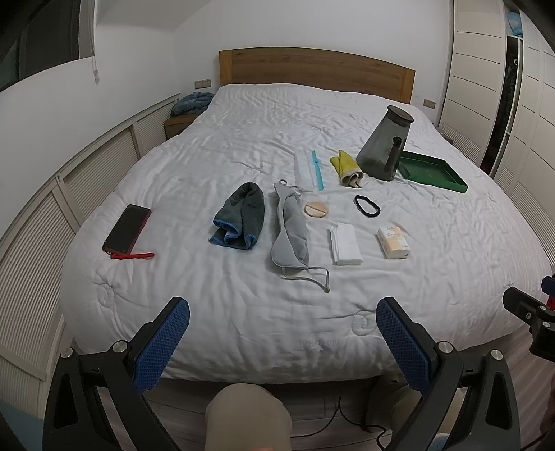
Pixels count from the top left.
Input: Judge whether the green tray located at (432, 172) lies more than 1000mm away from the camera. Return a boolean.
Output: false
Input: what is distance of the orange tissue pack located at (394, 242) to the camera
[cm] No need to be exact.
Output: Depth: 42cm.
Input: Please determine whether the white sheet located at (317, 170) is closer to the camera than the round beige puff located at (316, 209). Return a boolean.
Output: false
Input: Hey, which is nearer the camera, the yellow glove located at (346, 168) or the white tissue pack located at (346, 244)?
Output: The white tissue pack is closer.
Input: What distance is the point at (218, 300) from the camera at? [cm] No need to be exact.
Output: The camera is 35cm from the point at (218, 300).
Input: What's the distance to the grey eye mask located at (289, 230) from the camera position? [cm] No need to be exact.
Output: Around 45cm.
